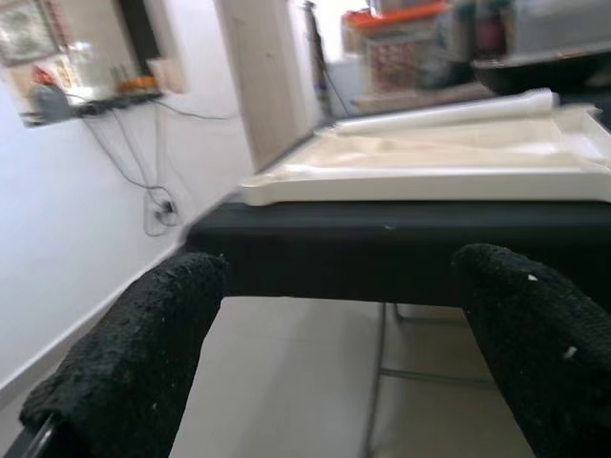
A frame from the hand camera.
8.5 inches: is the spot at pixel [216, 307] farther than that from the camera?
No.
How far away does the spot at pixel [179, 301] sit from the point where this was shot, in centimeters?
The depth is 7.5 centimeters.
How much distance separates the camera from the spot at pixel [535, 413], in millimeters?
Close to 70 millimeters.
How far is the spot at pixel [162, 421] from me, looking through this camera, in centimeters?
Depth: 6.7 centimeters.
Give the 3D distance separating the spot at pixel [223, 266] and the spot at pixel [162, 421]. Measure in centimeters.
That's roughly 4.4 centimeters.
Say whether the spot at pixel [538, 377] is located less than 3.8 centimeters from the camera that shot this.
No.
